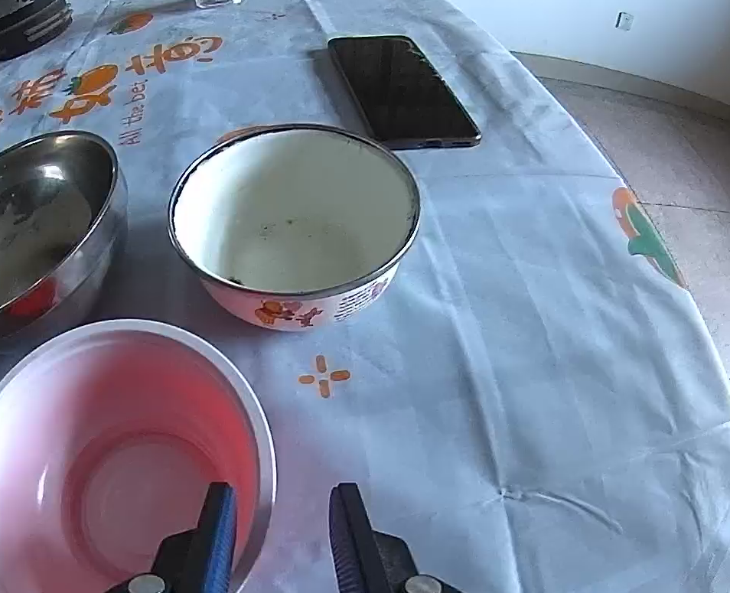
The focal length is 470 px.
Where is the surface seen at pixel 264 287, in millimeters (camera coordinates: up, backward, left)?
(5, -228, 49)

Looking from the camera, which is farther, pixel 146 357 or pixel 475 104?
pixel 475 104

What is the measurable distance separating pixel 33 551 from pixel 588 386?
0.254 meters

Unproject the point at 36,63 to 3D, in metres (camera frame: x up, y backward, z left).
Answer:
(0.302, -0.411, 0.365)

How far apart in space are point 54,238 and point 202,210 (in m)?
0.083

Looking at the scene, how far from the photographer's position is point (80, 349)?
150mm

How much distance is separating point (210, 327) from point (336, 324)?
0.059 metres

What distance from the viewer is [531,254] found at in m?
0.253

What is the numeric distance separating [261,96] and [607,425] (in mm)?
315

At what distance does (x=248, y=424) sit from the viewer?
0.136 meters

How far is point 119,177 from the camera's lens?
0.612 ft

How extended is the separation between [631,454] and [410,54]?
33.7 cm

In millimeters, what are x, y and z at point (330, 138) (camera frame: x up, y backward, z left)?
(79, -226, 14)

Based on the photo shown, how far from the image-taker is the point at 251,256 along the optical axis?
0.239 metres

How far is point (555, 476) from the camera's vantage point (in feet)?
0.603

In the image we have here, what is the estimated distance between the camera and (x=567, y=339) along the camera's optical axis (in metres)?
0.224

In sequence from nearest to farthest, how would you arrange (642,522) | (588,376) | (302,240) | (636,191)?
(642,522)
(588,376)
(302,240)
(636,191)

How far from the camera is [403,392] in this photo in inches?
7.92

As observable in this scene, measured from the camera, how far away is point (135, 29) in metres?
0.438

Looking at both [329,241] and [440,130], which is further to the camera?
[440,130]

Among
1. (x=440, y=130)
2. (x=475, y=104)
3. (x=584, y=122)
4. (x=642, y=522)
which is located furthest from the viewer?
(x=584, y=122)

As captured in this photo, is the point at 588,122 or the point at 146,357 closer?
the point at 146,357

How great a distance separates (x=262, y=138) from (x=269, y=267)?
0.218ft
